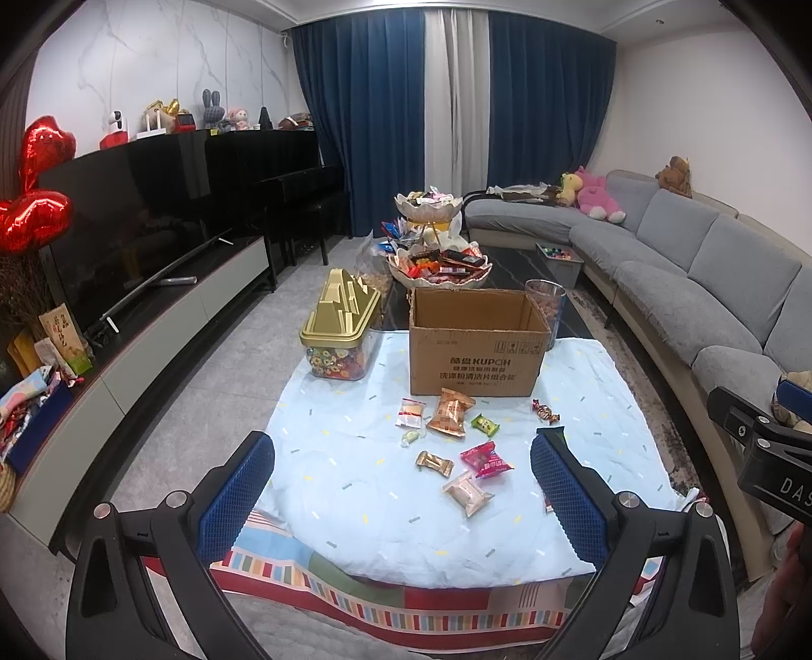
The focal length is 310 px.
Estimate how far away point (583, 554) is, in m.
0.061
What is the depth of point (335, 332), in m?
0.564
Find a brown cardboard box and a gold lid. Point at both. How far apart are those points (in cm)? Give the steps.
Brown cardboard box: pixel (483, 342), depth: about 48.8 cm
Gold lid: pixel (345, 308), depth: about 58.7 cm
Offset in the image plane: about 24.7 cm
Depth offset = 58.7 - 48.8 = 9.9 cm
Distance = sqrt(offset in the image plane^2 + depth offset^2) = sqrt(24.7^2 + 9.9^2) = 26.6 cm
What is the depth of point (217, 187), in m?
1.496
